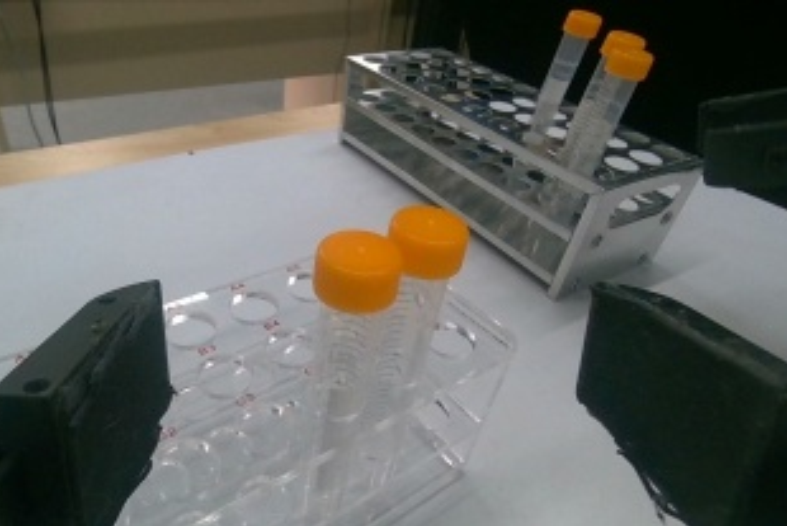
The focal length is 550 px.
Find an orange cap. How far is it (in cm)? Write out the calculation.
Position in the image: (359, 263)
Endpoints: (314, 265), (400, 277)
Size in the image = sqrt((400 - 314)^2 + (277 - 265)^2) = 87 px
Physical size: about 2.0 cm
Depth = focal length * physical size / size in the image = 550 * 2.0 / 87 = 12.6 cm
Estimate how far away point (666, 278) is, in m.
0.357
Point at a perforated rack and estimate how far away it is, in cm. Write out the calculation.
Position in the image: (437, 113)
Endpoints: (344, 107), (661, 242)
Size in the image = sqrt((661 - 344)^2 + (242 - 107)^2) = 345 px
Physical size: about 25.6 cm
Depth = focal length * physical size / size in the image = 550 * 25.6 / 345 = 40.8 cm
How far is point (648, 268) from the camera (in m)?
0.366
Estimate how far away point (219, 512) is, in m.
0.135
